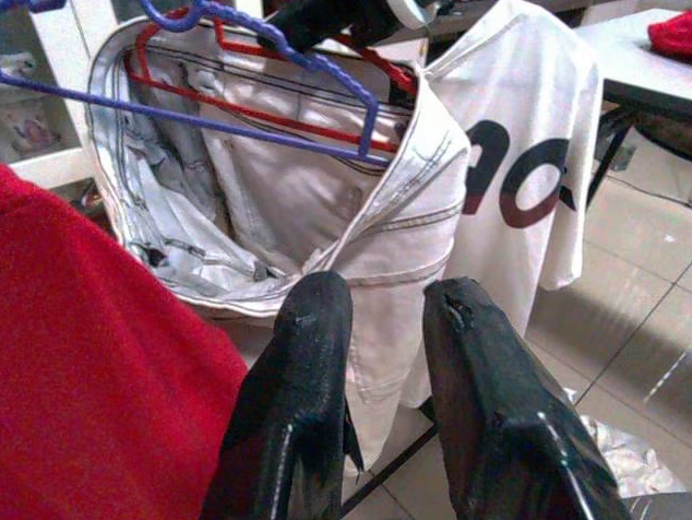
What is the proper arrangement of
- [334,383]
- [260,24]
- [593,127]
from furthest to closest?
[593,127], [260,24], [334,383]

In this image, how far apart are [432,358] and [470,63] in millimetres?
430

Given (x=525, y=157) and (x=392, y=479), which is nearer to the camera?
(x=525, y=157)

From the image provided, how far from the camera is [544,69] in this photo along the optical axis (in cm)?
44.0

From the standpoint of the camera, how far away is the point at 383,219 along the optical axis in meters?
0.318

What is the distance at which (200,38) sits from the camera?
0.344m

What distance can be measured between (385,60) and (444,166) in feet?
0.269

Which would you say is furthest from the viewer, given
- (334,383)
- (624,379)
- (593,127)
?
(624,379)

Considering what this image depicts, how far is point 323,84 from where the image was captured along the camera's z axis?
0.326 meters

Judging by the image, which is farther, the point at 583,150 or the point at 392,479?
the point at 392,479

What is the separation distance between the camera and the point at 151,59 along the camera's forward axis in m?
0.376

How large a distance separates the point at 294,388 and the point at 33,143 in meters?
1.020

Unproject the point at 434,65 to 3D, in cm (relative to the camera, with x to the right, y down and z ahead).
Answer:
(9.0, -19.8, 44.9)

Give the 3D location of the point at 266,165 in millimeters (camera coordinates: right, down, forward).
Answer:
(-71, -85, 404)

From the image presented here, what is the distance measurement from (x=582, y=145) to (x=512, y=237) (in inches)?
5.00

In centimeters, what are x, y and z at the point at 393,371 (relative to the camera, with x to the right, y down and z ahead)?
(4.3, 10.0, 39.7)

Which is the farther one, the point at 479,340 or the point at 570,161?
the point at 570,161

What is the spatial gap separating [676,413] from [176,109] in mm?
1192

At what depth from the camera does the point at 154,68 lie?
37.9 centimetres

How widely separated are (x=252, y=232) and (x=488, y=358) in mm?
407

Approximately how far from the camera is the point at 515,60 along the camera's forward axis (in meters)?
0.439

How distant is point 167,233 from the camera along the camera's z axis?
0.415 metres

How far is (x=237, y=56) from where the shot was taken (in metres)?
0.342
